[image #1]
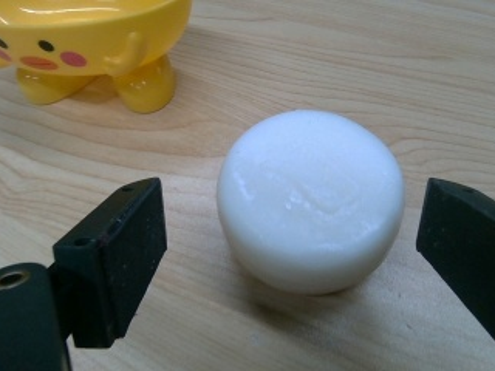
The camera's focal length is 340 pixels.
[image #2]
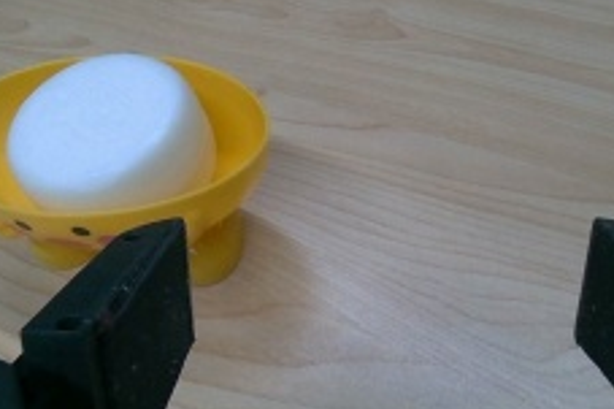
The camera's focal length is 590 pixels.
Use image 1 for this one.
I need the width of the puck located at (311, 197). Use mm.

60

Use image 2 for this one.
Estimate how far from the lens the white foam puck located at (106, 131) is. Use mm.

185

